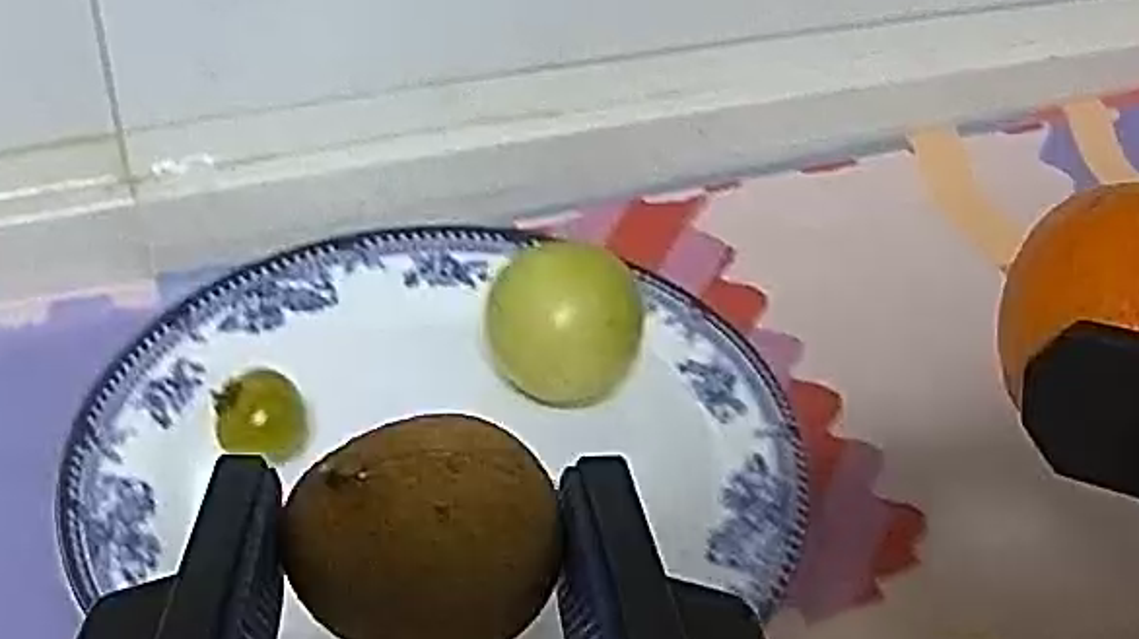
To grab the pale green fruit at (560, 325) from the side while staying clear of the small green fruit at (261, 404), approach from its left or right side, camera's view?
Right.
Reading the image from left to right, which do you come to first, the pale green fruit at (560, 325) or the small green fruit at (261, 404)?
The small green fruit.
